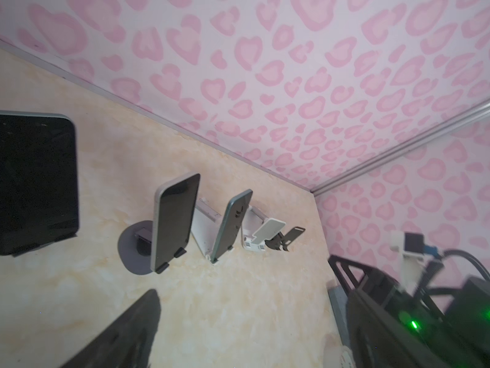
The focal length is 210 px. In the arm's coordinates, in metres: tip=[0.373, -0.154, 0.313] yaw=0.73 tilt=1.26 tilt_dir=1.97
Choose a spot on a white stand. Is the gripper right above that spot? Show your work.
White stand: pixel (261, 228)
Where the gripper would land: (91, 333)
Error right in the picture ~ 0.247 m
Error up in the picture ~ 0.196 m
Picture right, in the arm's axes = (cos(yaw), sin(yaw)) = (cos(0.73), sin(0.73)) = (0.745, 0.667)
Picture up, in the arm's axes = (-sin(yaw), cos(yaw)) = (-0.667, 0.745)
Move = error right * picture right + error up * picture up = 0.247 * (0.745, 0.667) + 0.196 * (-0.667, 0.745) = (0.053, 0.311) m
Goal = tip + move = (0.373, -0.154) + (0.053, 0.311) = (0.426, 0.157) m
Distance to move = sqrt(0.053**2 + 0.311**2) = 0.315 m
Lined up (within 0.02 m)? 0.315 >= 0.02, so no
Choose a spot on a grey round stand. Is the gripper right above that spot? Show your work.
Grey round stand: pixel (136, 262)
Where the gripper would land: (91, 333)
Error right in the picture ~ 0.027 m
Error up in the picture ~ 0.091 m
Picture right, in the arm's axes = (cos(yaw), sin(yaw)) = (cos(0.73), sin(0.73)) = (0.745, 0.667)
Picture up, in the arm's axes = (-sin(yaw), cos(yaw)) = (-0.667, 0.745)
Move = error right * picture right + error up * picture up = 0.027 * (0.745, 0.667) + 0.091 * (-0.667, 0.745) = (-0.041, 0.086) m
Goal = tip + move = (0.373, -0.154) + (-0.041, 0.086) = (0.332, -0.068) m
Distance to move = sqrt((-0.041)**2 + 0.086**2) = 0.095 m
Lined up (within 0.02 m)? 0.095 >= 0.02, so no
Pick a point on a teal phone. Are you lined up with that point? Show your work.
Teal phone: pixel (239, 203)
Where the gripper would land: (91, 333)
Error right in the picture ~ 0.126 m
Error up in the picture ~ 0.178 m
Picture right, in the arm's axes = (cos(yaw), sin(yaw)) = (cos(0.73), sin(0.73)) = (0.745, 0.667)
Picture up, in the arm's axes = (-sin(yaw), cos(yaw)) = (-0.667, 0.745)
Move = error right * picture right + error up * picture up = 0.126 * (0.745, 0.667) + 0.178 * (-0.667, 0.745) = (-0.025, 0.217) m
Goal = tip + move = (0.373, -0.154) + (-0.025, 0.217) = (0.348, 0.063) m
Distance to move = sqrt((-0.025)**2 + 0.217**2) = 0.218 m
Lined up (within 0.02 m)? 0.218 >= 0.02, so no
